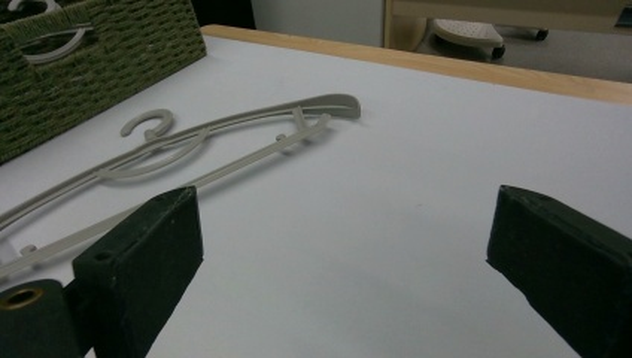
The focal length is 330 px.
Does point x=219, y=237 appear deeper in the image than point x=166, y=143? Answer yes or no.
No
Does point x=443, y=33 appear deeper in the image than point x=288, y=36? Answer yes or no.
Yes
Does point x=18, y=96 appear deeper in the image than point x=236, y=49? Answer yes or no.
No
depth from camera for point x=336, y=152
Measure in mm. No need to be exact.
317 millimetres
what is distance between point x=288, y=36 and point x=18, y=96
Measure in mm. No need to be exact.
404 millimetres
